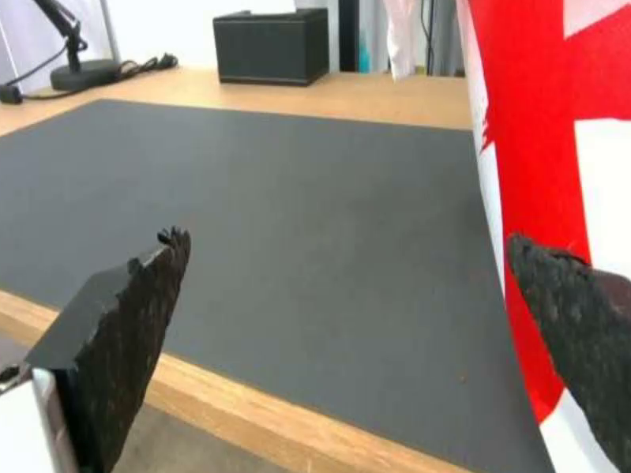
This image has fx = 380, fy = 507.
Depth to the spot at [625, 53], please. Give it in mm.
132
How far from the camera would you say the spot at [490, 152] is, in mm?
193
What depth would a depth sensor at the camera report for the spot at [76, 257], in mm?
354
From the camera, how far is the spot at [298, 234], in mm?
358
